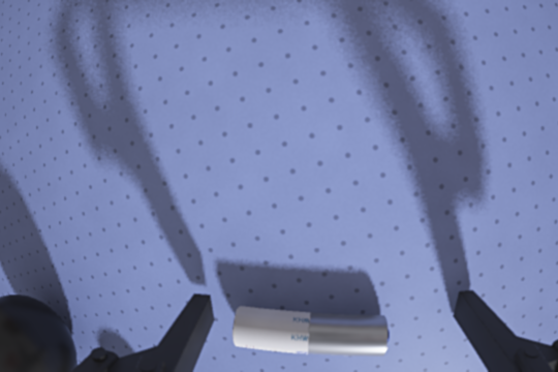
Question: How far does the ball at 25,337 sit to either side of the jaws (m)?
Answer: 0.123 left

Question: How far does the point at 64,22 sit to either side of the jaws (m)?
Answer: 0.117 left

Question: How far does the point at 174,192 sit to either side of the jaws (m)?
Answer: 0.056 left

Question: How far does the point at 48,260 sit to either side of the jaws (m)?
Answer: 0.134 left

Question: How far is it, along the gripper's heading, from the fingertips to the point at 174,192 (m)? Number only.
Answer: 0.013

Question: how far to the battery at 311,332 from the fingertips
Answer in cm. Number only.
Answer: 1.2

